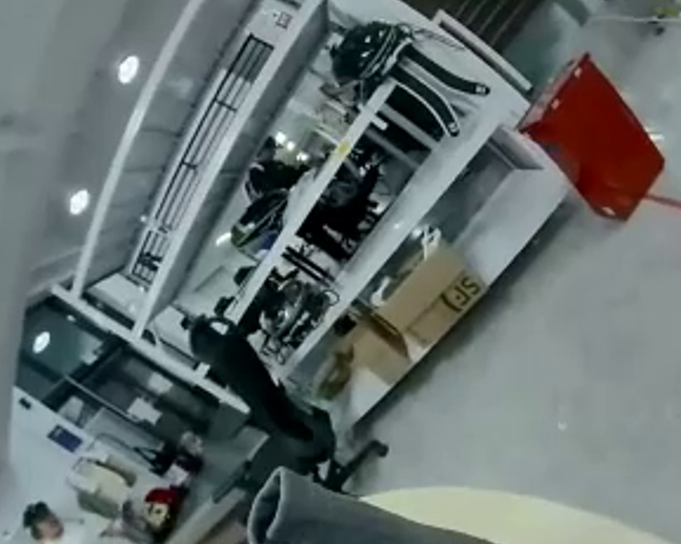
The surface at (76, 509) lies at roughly 2655 mm from the camera.
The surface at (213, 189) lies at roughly 1519 mm from the camera.
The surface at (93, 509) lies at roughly 2771 mm from the camera.
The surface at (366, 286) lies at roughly 1722 mm from the camera.
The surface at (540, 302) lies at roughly 1450 mm from the camera.
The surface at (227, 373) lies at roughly 1256 mm from the camera.
